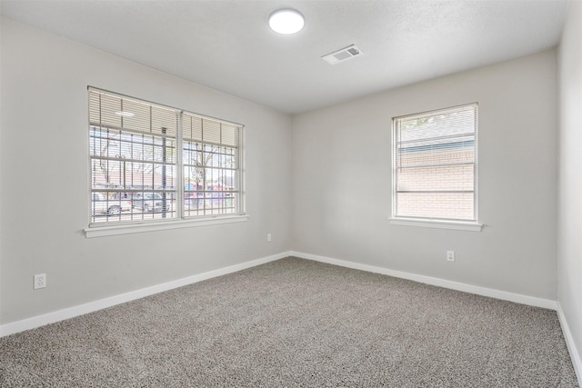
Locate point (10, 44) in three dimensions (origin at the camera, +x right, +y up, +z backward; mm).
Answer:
(-2223, 1189, -2289)

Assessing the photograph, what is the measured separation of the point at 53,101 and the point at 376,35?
2.87 meters

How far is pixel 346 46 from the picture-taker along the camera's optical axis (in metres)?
2.68

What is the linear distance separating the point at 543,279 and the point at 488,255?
47 cm

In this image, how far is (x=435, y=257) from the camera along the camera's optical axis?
3479 mm

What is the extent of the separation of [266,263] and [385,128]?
8.69 ft

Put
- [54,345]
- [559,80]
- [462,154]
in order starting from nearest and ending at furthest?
[54,345], [559,80], [462,154]

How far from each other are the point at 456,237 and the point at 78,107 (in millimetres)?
4123

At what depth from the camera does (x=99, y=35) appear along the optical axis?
2525 mm

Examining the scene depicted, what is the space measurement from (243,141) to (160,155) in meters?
1.26

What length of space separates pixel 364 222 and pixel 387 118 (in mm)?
1461

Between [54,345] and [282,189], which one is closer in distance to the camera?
[54,345]

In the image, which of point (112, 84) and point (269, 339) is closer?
point (269, 339)

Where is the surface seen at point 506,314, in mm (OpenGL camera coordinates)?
(1961, -1098, -2623)

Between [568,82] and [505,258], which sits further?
[505,258]

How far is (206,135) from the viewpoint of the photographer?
3.83 meters

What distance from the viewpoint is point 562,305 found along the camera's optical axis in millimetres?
2486

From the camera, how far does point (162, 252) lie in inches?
130

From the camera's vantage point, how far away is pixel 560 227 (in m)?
2.57

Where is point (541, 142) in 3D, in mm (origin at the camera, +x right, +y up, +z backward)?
(2415, 500, -2785)

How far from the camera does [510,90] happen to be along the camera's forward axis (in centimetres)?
296

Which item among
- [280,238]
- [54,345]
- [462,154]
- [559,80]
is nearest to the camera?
[54,345]

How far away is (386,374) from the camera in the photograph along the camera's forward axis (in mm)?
1790
